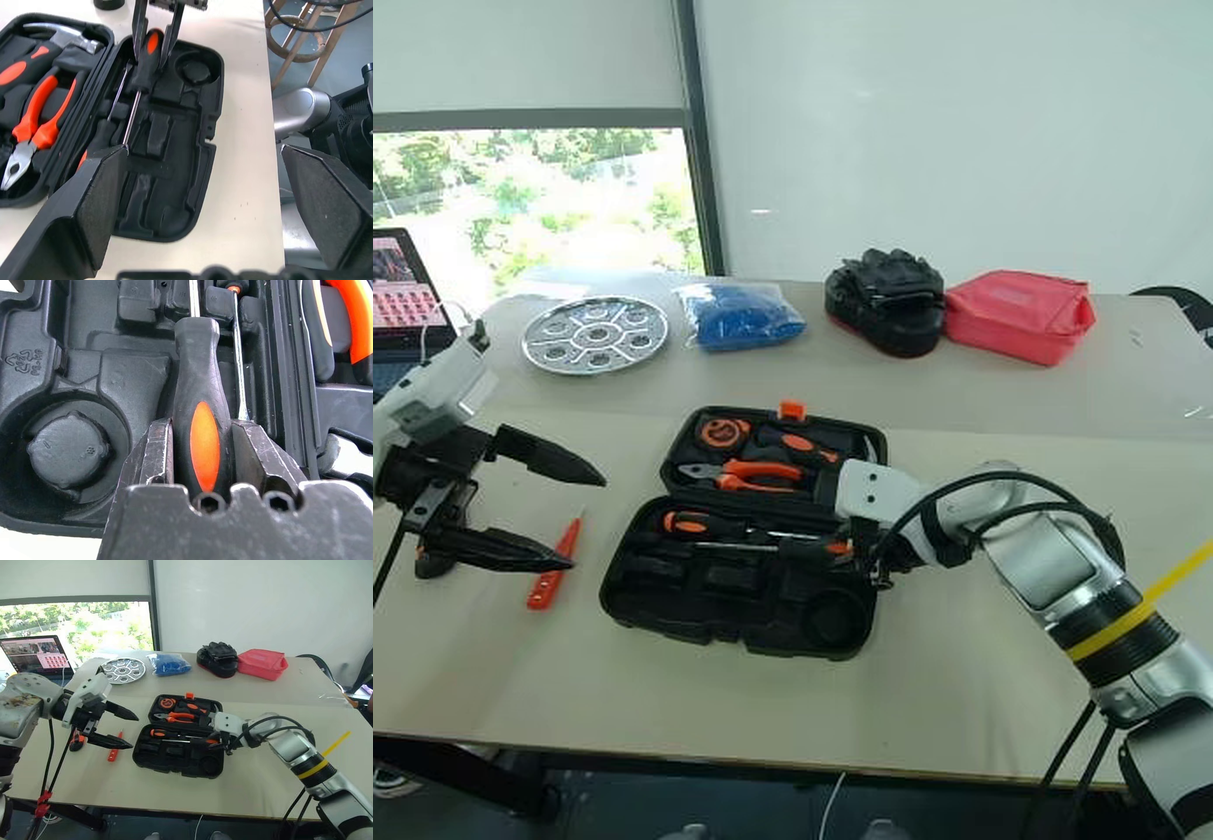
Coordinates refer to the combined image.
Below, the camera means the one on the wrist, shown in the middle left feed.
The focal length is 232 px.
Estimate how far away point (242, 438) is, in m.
0.077
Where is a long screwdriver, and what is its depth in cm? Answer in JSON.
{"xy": [198, 396], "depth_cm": 8.6}
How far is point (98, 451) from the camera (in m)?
0.100
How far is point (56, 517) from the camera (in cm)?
9.0
